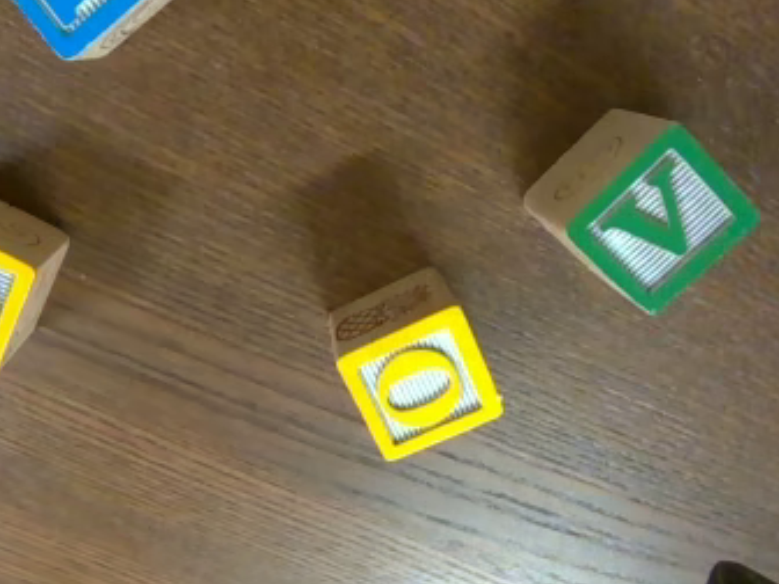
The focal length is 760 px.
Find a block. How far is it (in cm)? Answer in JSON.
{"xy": [636, 198], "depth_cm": 15.4}
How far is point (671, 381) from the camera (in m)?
0.203
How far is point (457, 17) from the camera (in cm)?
16.9
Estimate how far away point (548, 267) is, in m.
0.191
